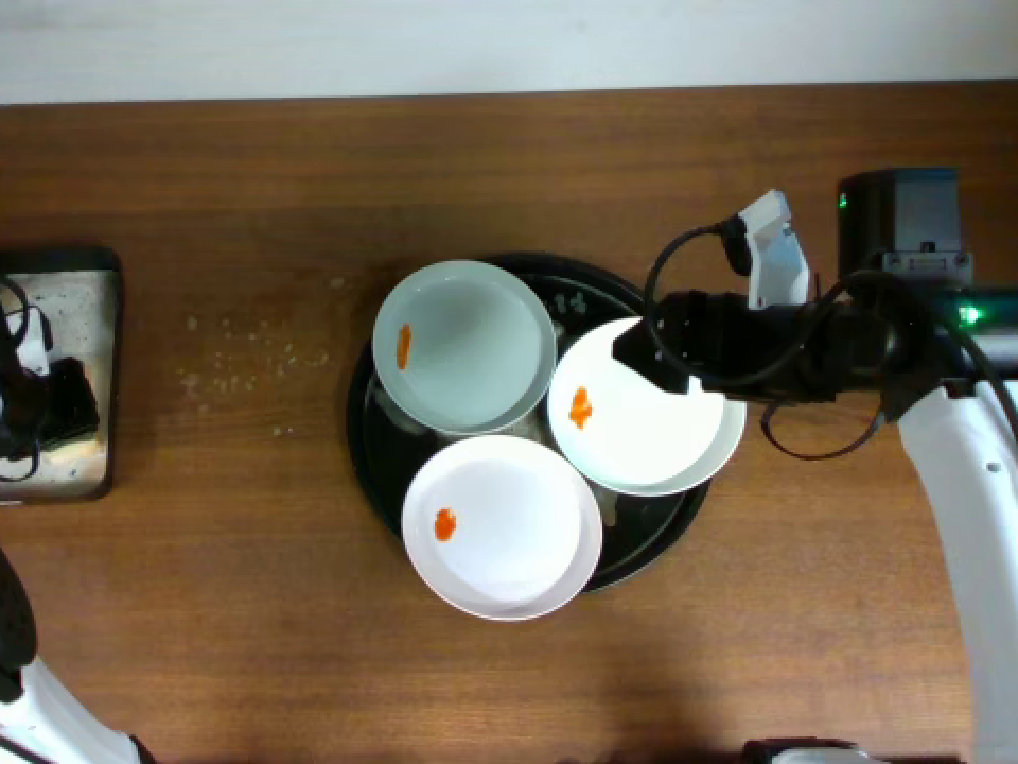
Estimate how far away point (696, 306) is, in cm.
62.7
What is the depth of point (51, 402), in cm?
82.7
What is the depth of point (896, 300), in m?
0.498
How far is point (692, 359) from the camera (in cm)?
62.5
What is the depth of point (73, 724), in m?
0.612
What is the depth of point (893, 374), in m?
0.498
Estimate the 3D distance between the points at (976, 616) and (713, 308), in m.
0.241
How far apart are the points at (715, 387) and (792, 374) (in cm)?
4.6
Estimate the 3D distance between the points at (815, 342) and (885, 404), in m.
0.081
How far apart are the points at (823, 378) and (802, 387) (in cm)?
2.0
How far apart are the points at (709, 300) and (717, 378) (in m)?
0.052
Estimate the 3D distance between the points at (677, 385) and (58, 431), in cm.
53.4
